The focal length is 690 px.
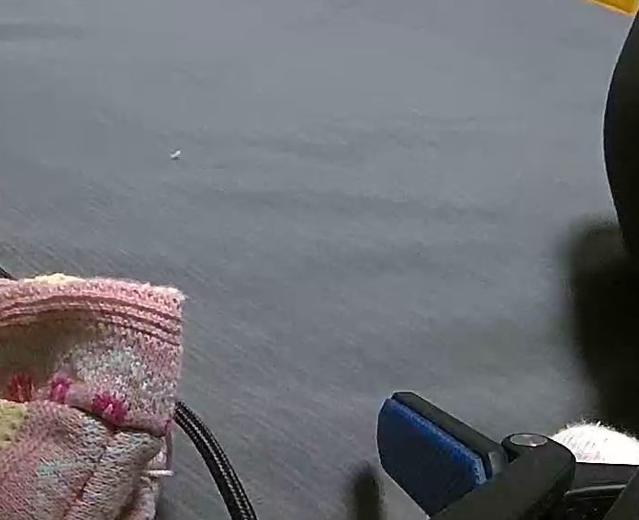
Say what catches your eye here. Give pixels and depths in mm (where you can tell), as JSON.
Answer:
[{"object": "cable", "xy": [223, 479]}, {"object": "grey bed", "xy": [205, 74], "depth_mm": 350}]

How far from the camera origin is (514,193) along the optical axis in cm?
29.8

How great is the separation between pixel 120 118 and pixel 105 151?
0.103ft

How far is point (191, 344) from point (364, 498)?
0.07 meters

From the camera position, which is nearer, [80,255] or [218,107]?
[80,255]

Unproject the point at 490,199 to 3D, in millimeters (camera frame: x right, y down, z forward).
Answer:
(74, -25, 289)

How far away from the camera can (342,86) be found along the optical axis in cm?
36.5

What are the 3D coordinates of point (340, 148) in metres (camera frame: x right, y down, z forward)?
(0.010, -0.049, 0.305)

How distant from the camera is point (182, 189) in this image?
0.26 m

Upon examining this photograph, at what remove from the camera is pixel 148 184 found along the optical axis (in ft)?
0.83

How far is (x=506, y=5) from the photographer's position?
2.013 ft

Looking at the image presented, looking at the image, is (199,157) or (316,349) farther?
(199,157)

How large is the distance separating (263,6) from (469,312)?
331mm

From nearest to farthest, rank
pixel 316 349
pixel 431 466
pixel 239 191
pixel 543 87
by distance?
pixel 431 466 < pixel 316 349 < pixel 239 191 < pixel 543 87

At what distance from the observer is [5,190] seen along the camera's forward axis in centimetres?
23.5

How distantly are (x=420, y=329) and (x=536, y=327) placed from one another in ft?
0.14

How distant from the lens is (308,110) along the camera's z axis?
0.33m

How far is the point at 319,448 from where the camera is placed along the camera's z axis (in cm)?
16.8
